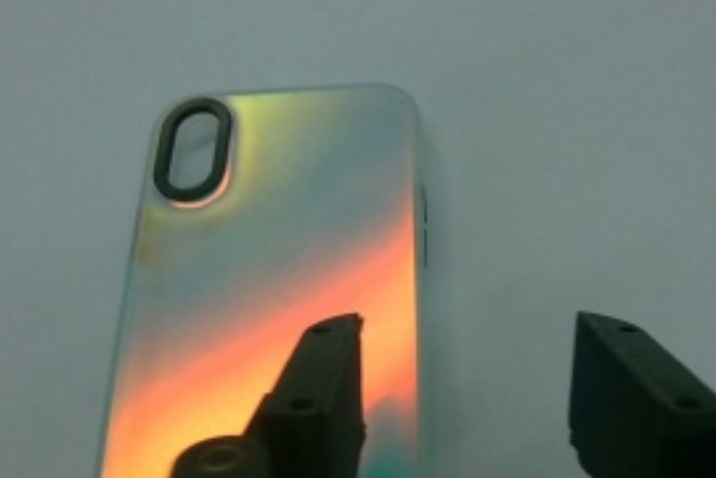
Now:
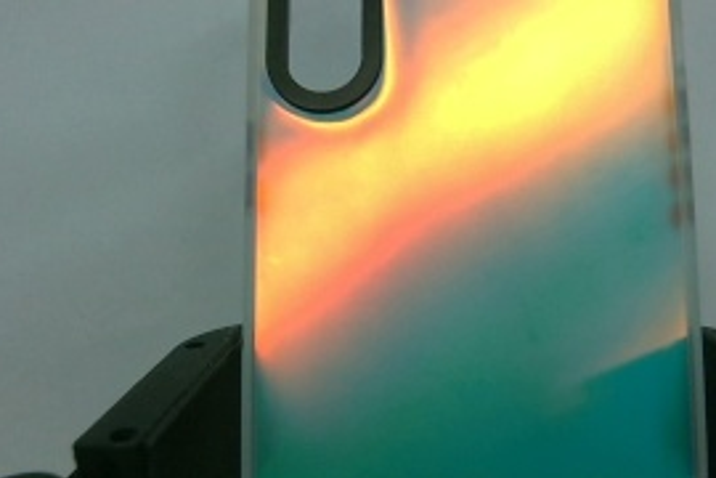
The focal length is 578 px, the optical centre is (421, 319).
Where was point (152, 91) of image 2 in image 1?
[72, 109]
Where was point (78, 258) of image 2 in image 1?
[0, 239]
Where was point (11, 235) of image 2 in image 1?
out of view
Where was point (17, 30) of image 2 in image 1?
out of view
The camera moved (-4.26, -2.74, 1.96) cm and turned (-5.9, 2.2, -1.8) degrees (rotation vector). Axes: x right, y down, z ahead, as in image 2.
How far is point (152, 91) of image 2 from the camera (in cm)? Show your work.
In image 1: (72, 109)
Lens distortion: small
Without the rotation = (72, 109) rotated by (5.9, -2.2, 1.8) degrees = (32, 20)
Parallax in x = 32 - 152 = -120 px
Pixels from centre = 32 - 421 = -389 px
Depth = (focal length * move right - pixels from centre * move ahead) / parallax = (578 * (-4.26) - (-389) * 1.96) / (-120) = (-2462.28 - (-762.44)) / (-120) = -1699.84 / (-120) = 14.2 cm
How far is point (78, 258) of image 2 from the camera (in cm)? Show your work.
In image 1: (0, 239)
Lens distortion: small
Without the rotation = (0, 239) rotated by (5.9, -2.2, 1.8) degrees = (-41, 160)
Parallax in x = -41 - 78 = -119 px
Pixels from centre = -41 - 421 = -462 px
Depth = (focal length * move right - pixels from centre * move ahead) / parallax = (578 * (-4.26) - (-462) * 1.96) / (-119) = (-2462.28 - (-905.52)) / (-119) = -1556.76 / (-119) = 13.1 cm
